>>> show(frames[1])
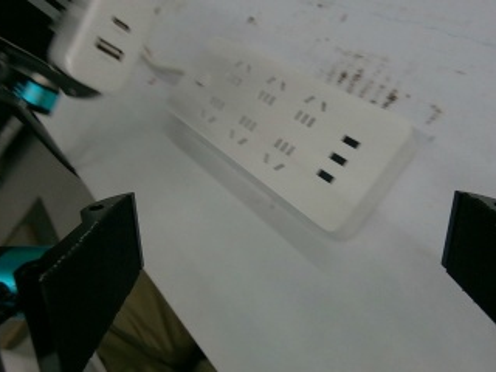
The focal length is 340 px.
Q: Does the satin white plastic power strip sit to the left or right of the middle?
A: right
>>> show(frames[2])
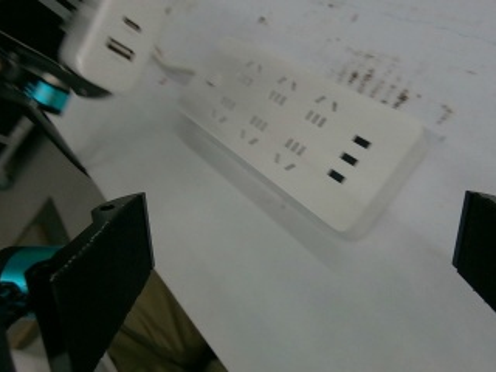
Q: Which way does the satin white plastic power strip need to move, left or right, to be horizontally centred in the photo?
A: left
